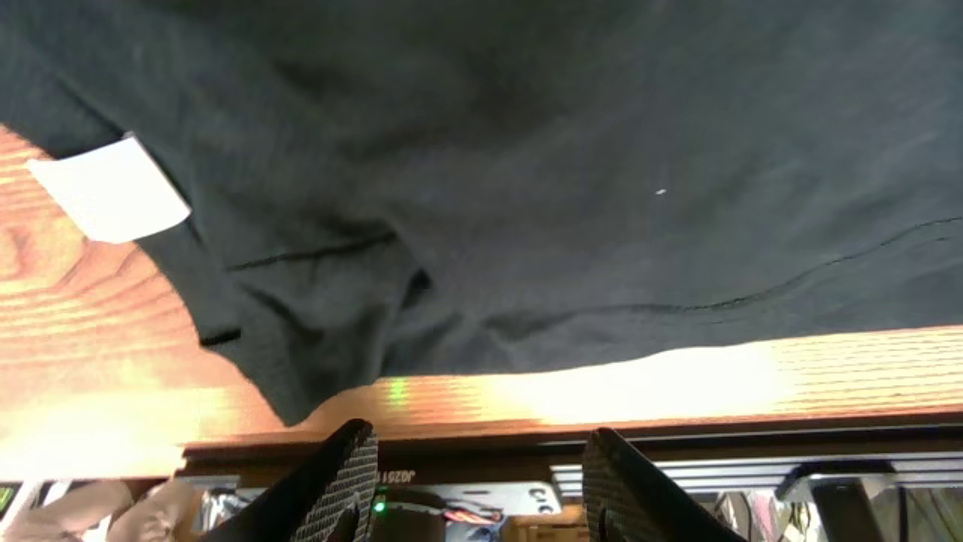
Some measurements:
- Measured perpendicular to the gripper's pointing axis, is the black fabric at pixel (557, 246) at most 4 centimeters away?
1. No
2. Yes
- 2
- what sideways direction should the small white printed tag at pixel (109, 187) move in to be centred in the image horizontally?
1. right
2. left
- 1
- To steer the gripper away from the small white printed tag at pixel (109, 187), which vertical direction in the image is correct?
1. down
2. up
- 1
